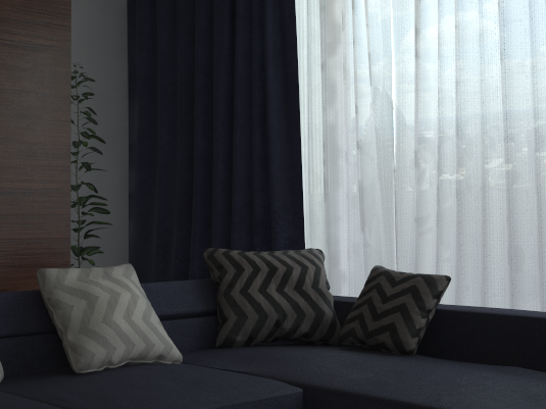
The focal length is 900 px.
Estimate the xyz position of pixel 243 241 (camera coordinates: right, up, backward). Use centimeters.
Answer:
(-18, -22, -547)

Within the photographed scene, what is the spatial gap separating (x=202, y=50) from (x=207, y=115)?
0.42 m

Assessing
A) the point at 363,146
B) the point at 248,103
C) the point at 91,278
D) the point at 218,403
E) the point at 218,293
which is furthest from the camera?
the point at 248,103

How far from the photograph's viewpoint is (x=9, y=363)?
332 centimetres

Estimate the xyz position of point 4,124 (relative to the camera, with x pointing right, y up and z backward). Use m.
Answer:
(-1.35, 0.40, -4.42)

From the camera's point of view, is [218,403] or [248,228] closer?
[218,403]

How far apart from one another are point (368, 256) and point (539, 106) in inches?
47.5

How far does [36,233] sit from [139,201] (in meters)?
1.65

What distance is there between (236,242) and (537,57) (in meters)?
2.09

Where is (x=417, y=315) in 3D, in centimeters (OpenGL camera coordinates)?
(58, -45, -376)

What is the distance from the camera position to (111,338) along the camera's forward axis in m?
3.34

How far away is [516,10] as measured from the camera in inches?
171

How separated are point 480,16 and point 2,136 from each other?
242 centimetres

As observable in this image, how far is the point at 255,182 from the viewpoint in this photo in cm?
538

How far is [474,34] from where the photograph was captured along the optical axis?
450 centimetres

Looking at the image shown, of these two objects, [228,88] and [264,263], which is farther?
[228,88]

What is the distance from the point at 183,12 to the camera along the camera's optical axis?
5.84 metres

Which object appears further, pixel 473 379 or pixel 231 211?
pixel 231 211

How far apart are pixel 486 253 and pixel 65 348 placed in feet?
6.95

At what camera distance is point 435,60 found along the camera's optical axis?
4.67 metres

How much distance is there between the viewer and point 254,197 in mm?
5390

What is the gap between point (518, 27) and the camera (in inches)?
171

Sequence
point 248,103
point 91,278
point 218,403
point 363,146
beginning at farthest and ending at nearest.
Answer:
point 248,103
point 363,146
point 91,278
point 218,403
